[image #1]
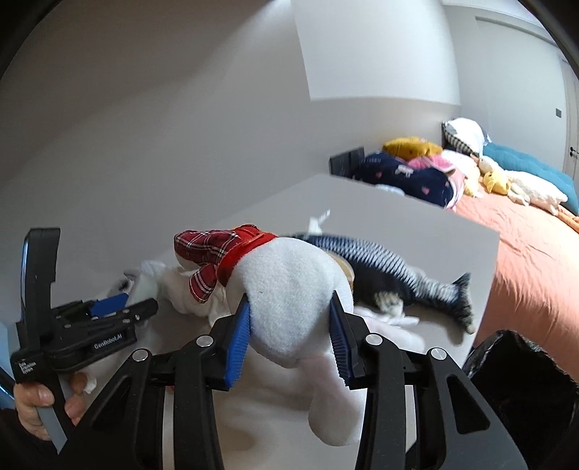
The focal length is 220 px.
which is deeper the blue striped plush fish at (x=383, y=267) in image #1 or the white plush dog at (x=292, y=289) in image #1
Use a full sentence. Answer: As for the blue striped plush fish at (x=383, y=267) in image #1 and the white plush dog at (x=292, y=289) in image #1, the farther away is the blue striped plush fish.
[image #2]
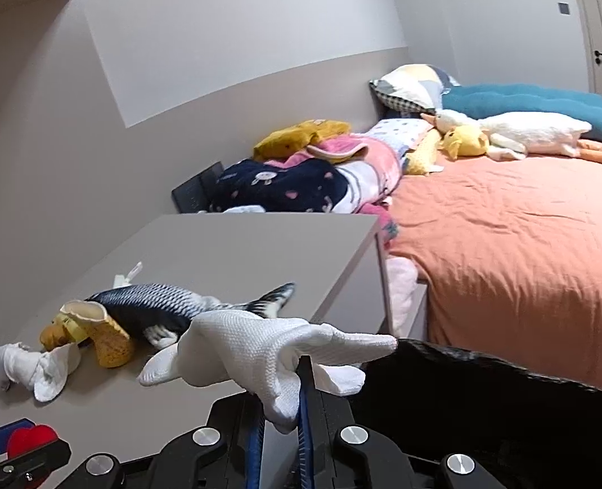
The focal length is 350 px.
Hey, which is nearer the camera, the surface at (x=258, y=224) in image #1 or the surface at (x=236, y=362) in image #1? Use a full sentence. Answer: The nearer to the camera, of the surface at (x=258, y=224) in image #1 and the surface at (x=236, y=362) in image #1, is the surface at (x=236, y=362) in image #1.
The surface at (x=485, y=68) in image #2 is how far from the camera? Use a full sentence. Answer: The distance between the camera and the surface at (x=485, y=68) in image #2 comes out to 2.224 meters.
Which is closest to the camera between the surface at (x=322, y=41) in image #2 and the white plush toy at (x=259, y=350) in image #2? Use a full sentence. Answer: In the comparison between the surface at (x=322, y=41) in image #2 and the white plush toy at (x=259, y=350) in image #2, the closer to the camera is the white plush toy at (x=259, y=350) in image #2.
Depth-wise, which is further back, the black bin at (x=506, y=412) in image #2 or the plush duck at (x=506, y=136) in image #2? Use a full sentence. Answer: Measured from the camera, the farther of the black bin at (x=506, y=412) in image #2 and the plush duck at (x=506, y=136) in image #2 is the plush duck.
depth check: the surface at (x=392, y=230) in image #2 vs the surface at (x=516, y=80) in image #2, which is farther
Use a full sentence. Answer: Of the pair the surface at (x=392, y=230) in image #2 and the surface at (x=516, y=80) in image #2, the one farther out is the surface at (x=516, y=80) in image #2.
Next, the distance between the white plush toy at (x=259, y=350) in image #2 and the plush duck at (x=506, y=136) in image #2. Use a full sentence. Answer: The plush duck at (x=506, y=136) in image #2 lies at a distance from the white plush toy at (x=259, y=350) in image #2 of about 1.590 meters.
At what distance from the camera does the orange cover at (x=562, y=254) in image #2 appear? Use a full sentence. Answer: The camera sees the orange cover at (x=562, y=254) in image #2 at a depth of 0.711 meters.
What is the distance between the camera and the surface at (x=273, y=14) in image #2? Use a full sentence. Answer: The surface at (x=273, y=14) in image #2 sits 1.017 meters from the camera.
